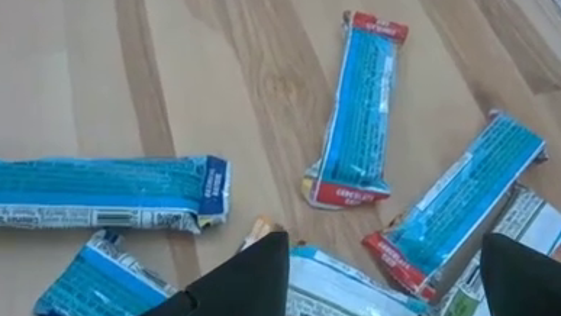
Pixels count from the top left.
[request] How far is the spot at <241, 245> from where the picture was taken in centimeters?
[reply] 21.9 centimetres
[request] How far does the spot at <116, 250> lie from the point of view of this shot in centimeters?
[reply] 20.4 centimetres
[request] What's the distance from my viewpoint to the spot at <350, 100> in centimeters?
[reply] 24.7 centimetres
[request] is the spot at <453, 125> further away than 50 centimetres from cam
Yes or no?
[reply] no
